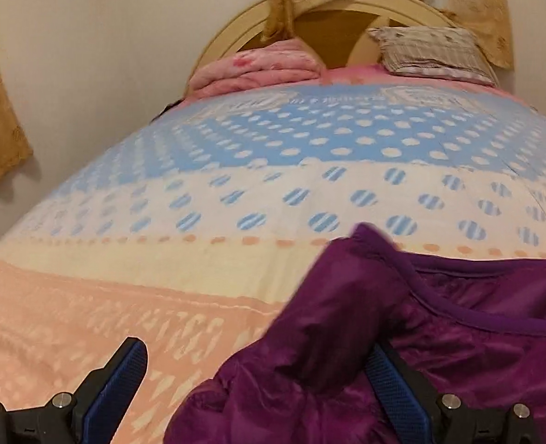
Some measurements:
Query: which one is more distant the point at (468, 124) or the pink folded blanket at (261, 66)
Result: The pink folded blanket at (261, 66).
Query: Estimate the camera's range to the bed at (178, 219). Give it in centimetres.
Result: 31.1 cm.
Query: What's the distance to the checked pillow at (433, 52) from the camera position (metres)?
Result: 1.007 m.
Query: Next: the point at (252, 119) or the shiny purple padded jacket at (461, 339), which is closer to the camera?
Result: The shiny purple padded jacket at (461, 339).
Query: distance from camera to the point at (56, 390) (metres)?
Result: 0.141 m.
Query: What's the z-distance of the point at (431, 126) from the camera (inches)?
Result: 17.5 in.
